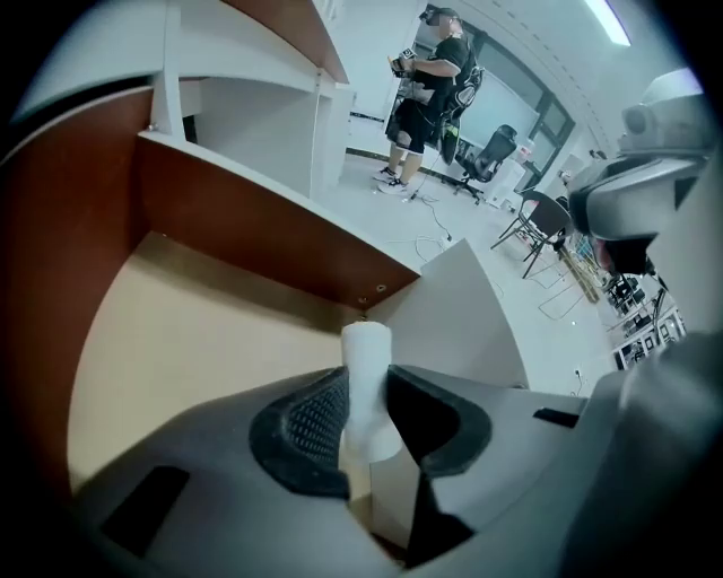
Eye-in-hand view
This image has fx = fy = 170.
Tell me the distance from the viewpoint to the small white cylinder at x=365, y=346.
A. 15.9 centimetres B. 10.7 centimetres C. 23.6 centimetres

B

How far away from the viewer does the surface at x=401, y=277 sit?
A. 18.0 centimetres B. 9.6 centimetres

A

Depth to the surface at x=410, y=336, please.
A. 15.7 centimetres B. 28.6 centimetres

A

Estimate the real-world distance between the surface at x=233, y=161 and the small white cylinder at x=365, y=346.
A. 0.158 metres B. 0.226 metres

A

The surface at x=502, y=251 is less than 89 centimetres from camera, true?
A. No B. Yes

A

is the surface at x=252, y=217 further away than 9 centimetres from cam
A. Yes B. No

A

